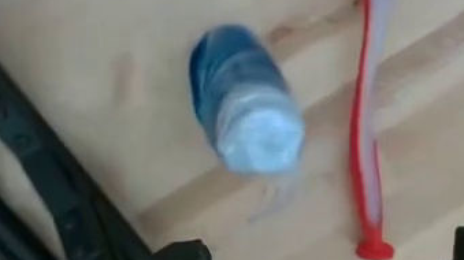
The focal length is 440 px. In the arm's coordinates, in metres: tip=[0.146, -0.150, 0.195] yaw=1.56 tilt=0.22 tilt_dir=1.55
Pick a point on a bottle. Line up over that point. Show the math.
Bottle: pixel (248, 112)
Going straight down, the gripper lands at: (235, 95)
Error right in the picture ≈ -0.012 m, ignoring height (the point only appears right of the landing spot because of the viewpoint)
Error up in the picture ≈ 0.023 m, ignoring height (the point only appears below the landing spot because of the viewpoint)
Picture right, in the arm's axes = (cos(yaw), sin(yaw)) = (cos(1.56), sin(1.56)) = (0.011, 1.000)
Picture up, in the arm's axes = (-sin(yaw), cos(yaw)) = (-1.000, 0.011)
Move = error right · picture right + error up · picture up = -0.012 · (0.011, 1.000) + 0.023 · (-1.000, 0.011) = (-0.023, -0.012) m
New position = tip + move = (0.146, -0.150) + (-0.023, -0.012) = (0.123, -0.162) m
Length of the move = √((-0.023)² + (-0.012)²) = 0.026 m
Already lined up (within 0.02 m)? 0.026 ≥ 0.02, so no
